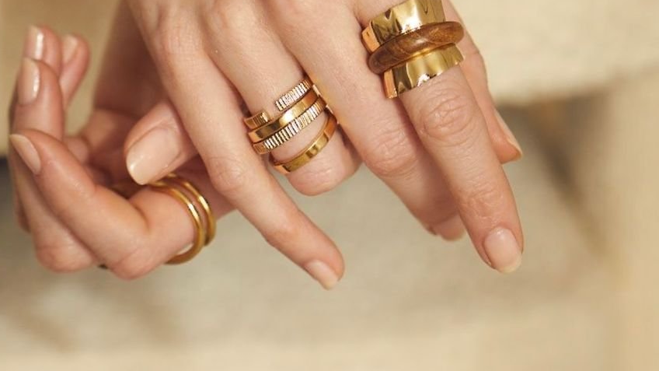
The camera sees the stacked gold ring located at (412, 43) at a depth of 0.32m.
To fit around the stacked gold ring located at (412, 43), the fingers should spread 0.02m.
